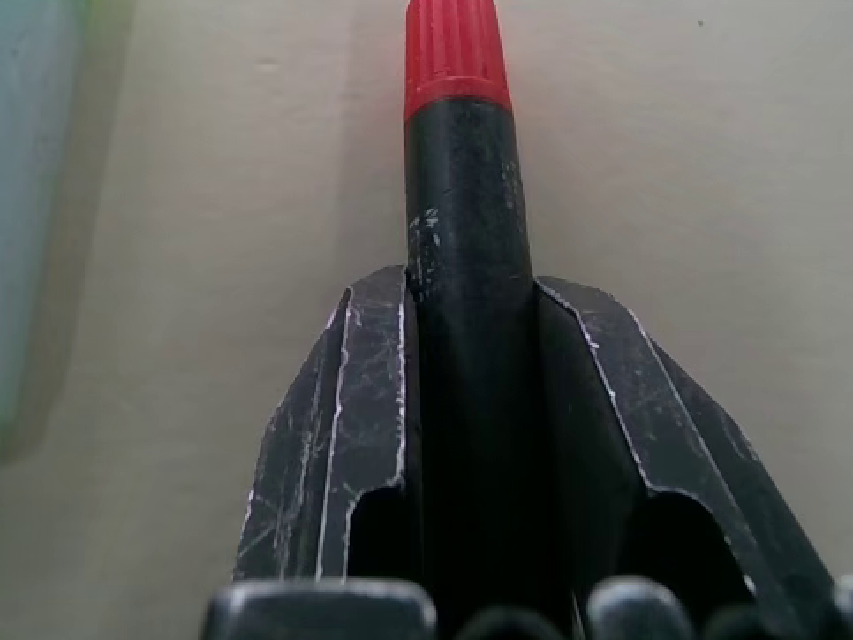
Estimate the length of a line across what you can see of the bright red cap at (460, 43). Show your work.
Real size ≈ 1.5 cm
Endpoints: (406, 49), (500, 39)
Apparent size = sqrt((500 - 406)^2 + (49 - 39)^2) = 95 px
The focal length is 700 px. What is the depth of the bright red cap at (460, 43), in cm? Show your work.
Depth = focal length * real size / apparent size = 700 * 1.5 / 95 = 11.1 cm
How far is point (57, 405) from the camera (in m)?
0.090
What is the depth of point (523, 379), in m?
0.081
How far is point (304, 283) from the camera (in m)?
0.106
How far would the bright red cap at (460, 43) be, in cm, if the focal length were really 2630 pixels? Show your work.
Depth = focal length * real size / apparent size = 2630 * 1.5 / 95 = 41.5 cm
